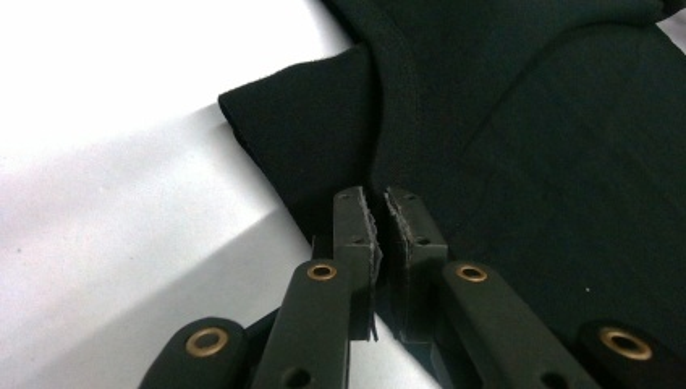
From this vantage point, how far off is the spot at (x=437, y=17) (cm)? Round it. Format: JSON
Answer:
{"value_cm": 17}
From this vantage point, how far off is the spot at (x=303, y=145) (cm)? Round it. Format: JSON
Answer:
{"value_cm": 11}
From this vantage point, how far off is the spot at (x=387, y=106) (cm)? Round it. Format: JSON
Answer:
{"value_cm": 14}
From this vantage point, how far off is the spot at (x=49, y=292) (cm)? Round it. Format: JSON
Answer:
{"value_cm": 9}
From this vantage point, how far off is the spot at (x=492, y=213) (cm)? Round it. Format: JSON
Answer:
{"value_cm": 14}
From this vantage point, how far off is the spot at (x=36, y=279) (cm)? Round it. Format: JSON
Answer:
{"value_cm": 9}
